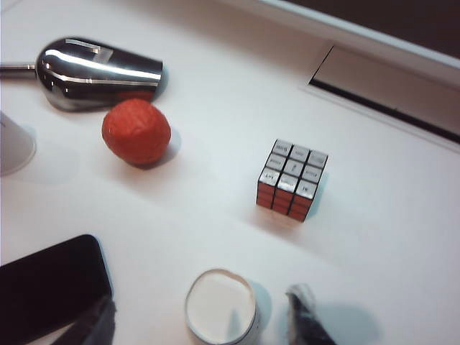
To retreat from the phone, should a gripper at the image's centre head left or right in the picture?
right
Placing a thin print of this photo face down on a lightbox and looking down through the paper, which side would the phone appear on: left or right?
right
